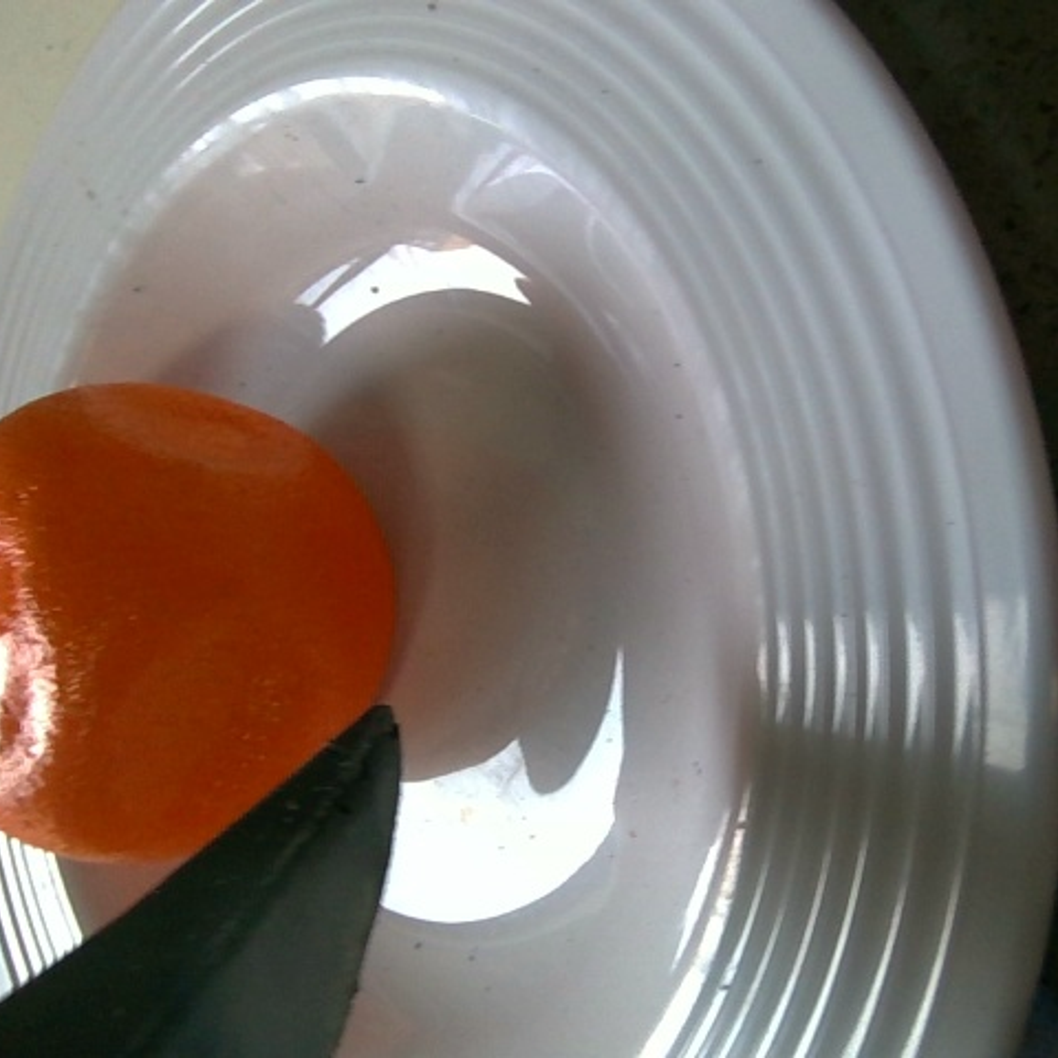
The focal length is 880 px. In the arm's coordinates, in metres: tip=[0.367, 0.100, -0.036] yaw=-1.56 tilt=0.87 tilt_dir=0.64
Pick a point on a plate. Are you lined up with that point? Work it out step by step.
Plate: pixel (620, 287)
Spot straight below the gripper: (712, 735)
Error right in the picture ≈ -0.007 m
Error up in the picture ≈ 0.053 m
Picture right, in the arm's axes = (cos(yaw), sin(yaw)) = (cos(-1.56), sin(-1.56)) = (0.011, -1.000)
Picture up, in the arm's axes = (-sin(yaw), cos(yaw)) = (1.000, 0.011)
Move = error right * picture right + error up * picture up = -0.007 * (0.011, -1.000) + 0.053 * (1.000, 0.011) = (0.053, 0.008) m
Goal = tip + move = (0.367, 0.100) + (0.053, 0.008) = (0.420, 0.108) m
Length of the move = sqrt(0.053^2 + 0.008^2) = 0.054 m
Lined up (within 0.02 m)? 0.054 >= 0.02, so no
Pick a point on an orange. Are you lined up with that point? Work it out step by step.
Orange: pixel (168, 571)
Spot straight below the gripper: (712, 735)
Error right in the picture ≈ -0.062 m
Error up in the picture ≈ 0.020 m
Picture right, in the arm's axes = (cos(yaw), sin(yaw)) = (cos(-1.56), sin(-1.56)) = (0.011, -1.000)
Picture up, in the arm's axes = (-sin(yaw), cos(yaw)) = (1.000, 0.011)
Move = error right * picture right + error up * picture up = -0.062 * (0.011, -1.000) + 0.020 * (1.000, 0.011) = (0.019, 0.062) m
Goal = tip + move = (0.367, 0.100) + (0.019, 0.062) = (0.386, 0.162) m
Length of the move = sqrt(0.019^2 + 0.062^2) = 0.065 m
Lined up (within 0.02 m)? 0.065 >= 0.02, so no
